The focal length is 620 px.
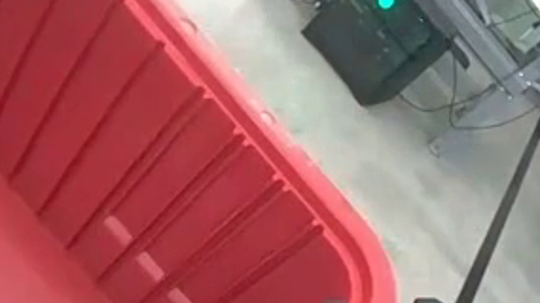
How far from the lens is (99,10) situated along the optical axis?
0.36 metres

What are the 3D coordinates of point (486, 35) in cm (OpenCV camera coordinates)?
(94.2, -50.4, 265.6)

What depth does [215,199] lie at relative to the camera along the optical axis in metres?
0.36

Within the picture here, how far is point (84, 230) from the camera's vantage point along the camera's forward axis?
0.43m

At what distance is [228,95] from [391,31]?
248.4 cm

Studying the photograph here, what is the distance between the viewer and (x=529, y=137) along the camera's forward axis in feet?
13.26

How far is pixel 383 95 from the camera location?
2.83m

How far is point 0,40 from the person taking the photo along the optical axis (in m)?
0.41

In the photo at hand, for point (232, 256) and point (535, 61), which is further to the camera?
point (535, 61)

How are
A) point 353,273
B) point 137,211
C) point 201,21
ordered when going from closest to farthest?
1. point 353,273
2. point 137,211
3. point 201,21

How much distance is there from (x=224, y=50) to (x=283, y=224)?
2101 mm

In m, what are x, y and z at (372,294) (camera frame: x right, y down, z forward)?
(0.052, 0.073, 0.304)

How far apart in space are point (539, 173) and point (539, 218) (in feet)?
1.72

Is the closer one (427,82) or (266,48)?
(266,48)

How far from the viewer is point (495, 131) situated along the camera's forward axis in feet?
12.15

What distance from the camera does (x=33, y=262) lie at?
1.422 ft

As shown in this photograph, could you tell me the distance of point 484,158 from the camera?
337.8cm

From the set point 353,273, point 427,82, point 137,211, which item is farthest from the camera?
point 427,82

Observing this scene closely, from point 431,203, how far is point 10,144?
2458 millimetres

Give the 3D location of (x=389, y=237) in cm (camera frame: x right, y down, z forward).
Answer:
(46.8, 33.7, 234.8)

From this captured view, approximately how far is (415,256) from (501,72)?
938mm

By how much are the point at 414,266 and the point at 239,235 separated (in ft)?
6.88

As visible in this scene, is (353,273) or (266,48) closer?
(353,273)
